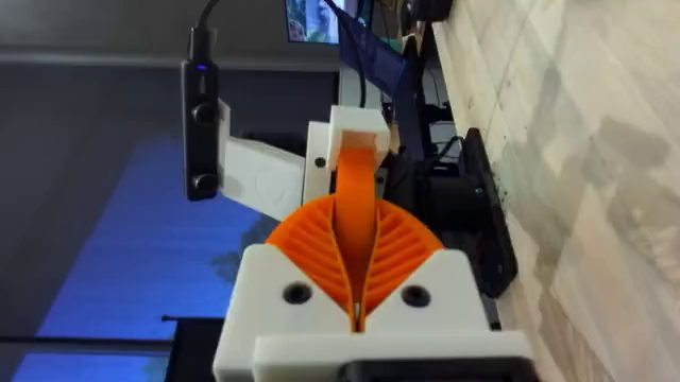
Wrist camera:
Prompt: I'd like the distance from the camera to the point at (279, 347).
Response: 0.092 m.

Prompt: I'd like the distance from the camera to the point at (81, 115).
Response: 3.007 m.

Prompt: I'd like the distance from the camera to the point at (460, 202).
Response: 0.412 m.

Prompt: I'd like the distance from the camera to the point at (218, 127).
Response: 0.330 m.

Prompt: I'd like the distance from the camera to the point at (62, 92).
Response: 3.116 m.

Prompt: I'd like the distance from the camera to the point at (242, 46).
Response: 3.479 m.

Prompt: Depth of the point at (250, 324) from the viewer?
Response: 0.107 m.

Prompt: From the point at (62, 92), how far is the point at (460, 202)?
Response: 3.690 m.

